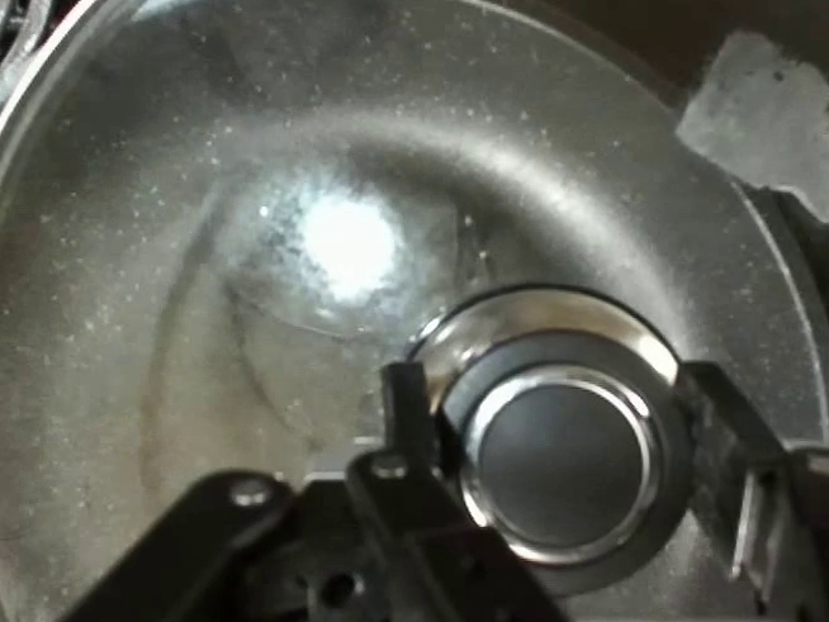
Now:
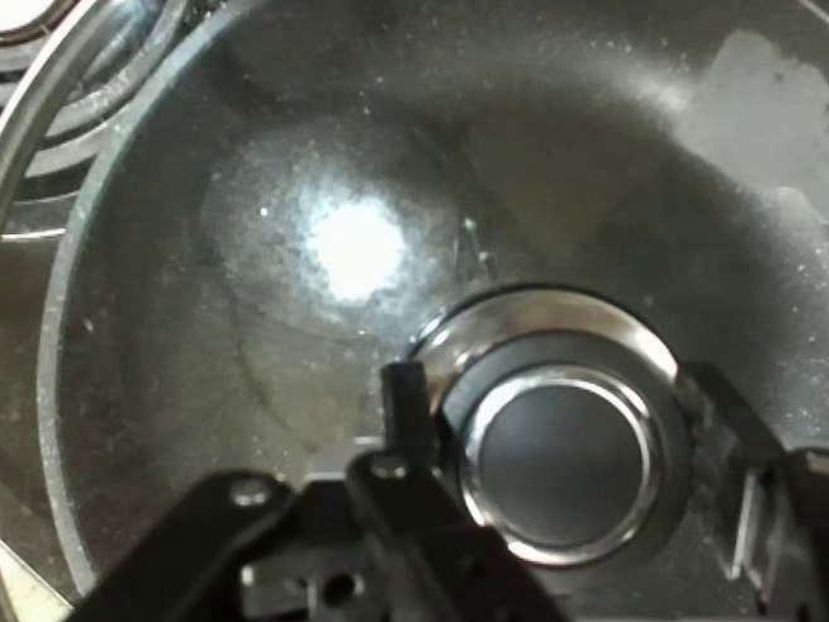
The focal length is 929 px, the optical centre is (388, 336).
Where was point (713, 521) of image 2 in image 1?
on the gripper
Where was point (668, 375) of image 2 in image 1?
moved
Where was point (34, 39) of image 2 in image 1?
out of view
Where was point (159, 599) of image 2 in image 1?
on the gripper
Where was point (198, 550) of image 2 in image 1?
on the gripper
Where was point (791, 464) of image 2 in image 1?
on the gripper
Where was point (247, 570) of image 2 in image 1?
on the gripper
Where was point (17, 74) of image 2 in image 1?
out of view
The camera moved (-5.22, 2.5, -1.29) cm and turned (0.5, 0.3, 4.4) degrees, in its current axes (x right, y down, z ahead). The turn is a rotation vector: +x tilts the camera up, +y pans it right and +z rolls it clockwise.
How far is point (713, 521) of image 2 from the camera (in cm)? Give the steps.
Match in image 1: it moves with the camera, so can't triangulate
Depth by eye ≈ 15.0 cm
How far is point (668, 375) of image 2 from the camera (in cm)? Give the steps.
Match in image 1: it moved, so can't triangulate
Depth by eye ≈ 16.2 cm
